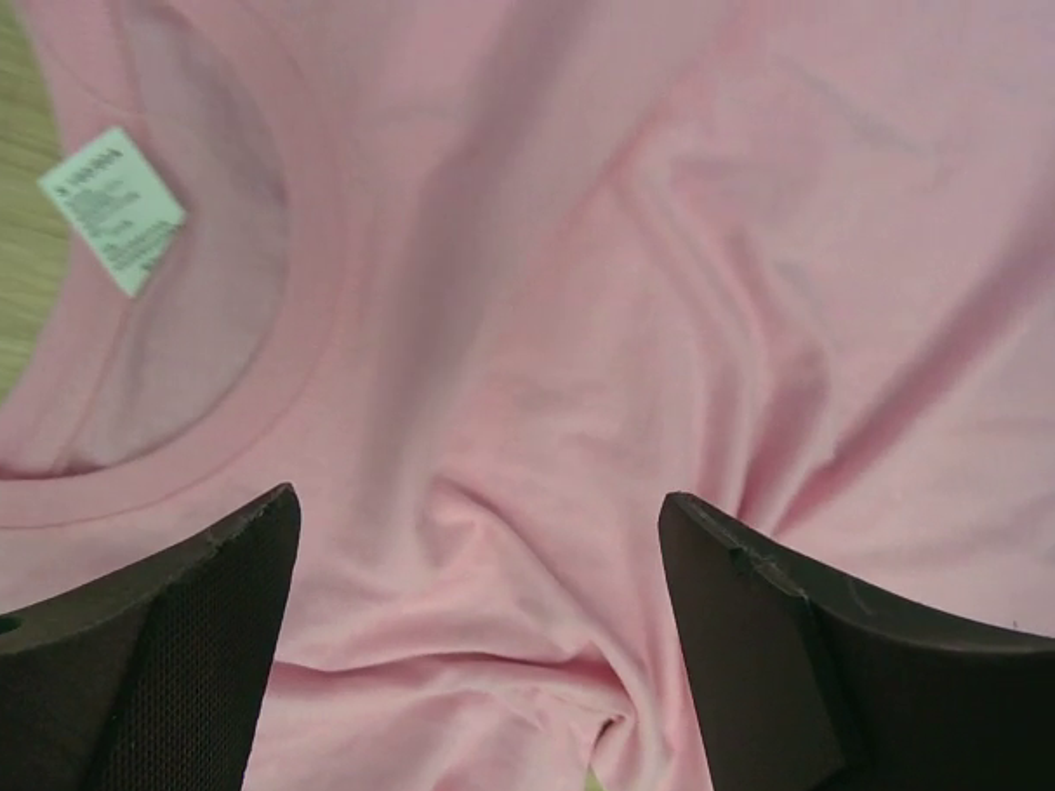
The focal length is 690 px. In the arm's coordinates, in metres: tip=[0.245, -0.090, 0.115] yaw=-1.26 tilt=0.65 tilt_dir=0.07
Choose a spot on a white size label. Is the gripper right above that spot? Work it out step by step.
White size label: at (106, 190)
Where the gripper would land: (436, 402)
Offset right in the picture ≈ -0.102 m
Offset up in the picture ≈ 0.072 m
Picture right, in the arm's axes = (cos(yaw), sin(yaw)) = (cos(-1.26), sin(-1.26)) = (0.306, -0.952)
Picture up, in the arm's axes = (-sin(yaw), cos(yaw)) = (0.952, 0.306)
Move = offset right × picture right + offset up × picture up = -0.102 × (0.306, -0.952) + 0.072 × (0.952, 0.306) = (0.037, 0.119) m
New position = tip + move = (0.245, -0.090) + (0.037, 0.119) = (0.282, 0.029) m
Distance to move = √(0.037² + 0.119²) = 0.125 m
Lined up (within 0.02 m)? 0.125 ≥ 0.02, so no
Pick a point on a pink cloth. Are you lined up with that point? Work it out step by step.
Pink cloth: at (524, 268)
Where the gripper would land: (436, 402)
Offset right in the picture ≈ 0.031 m
Offset up in the picture ≈ 0.047 m
Picture right, in the arm's axes = (cos(yaw), sin(yaw)) = (cos(-1.26), sin(-1.26)) = (0.306, -0.952)
Picture up, in the arm's axes = (-sin(yaw), cos(yaw)) = (0.952, 0.306)
Move = offset right × picture right + offset up × picture up = 0.031 × (0.306, -0.952) + 0.047 × (0.952, 0.306) = (0.054, -0.015) m
New position = tip + move = (0.245, -0.090) + (0.054, -0.015) = (0.299, -0.105) m
Distance to move = √(0.054² + (-0.015)²) = 0.056 m
Lined up (within 0.02 m)? 0.056 ≥ 0.02, so no
